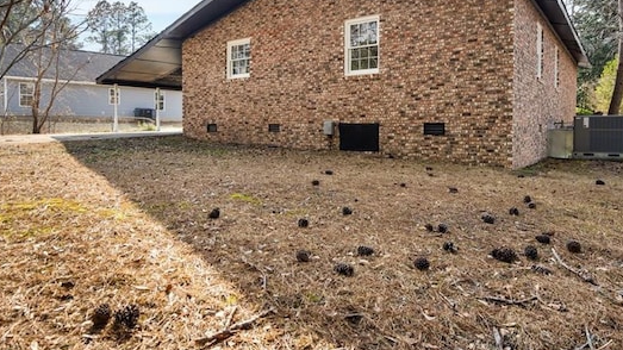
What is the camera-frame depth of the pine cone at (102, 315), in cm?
181.5
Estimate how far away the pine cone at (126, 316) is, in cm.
181.3
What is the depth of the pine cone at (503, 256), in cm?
269.4
